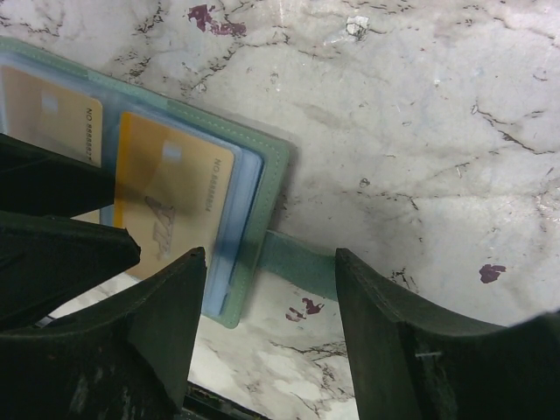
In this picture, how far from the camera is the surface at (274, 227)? 15.9cm.
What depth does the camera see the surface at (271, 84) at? 13.5cm.
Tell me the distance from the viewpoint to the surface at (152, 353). 9.0cm.
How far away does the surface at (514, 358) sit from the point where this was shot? 3.9cm.
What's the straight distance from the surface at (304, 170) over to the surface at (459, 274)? 7.6cm.
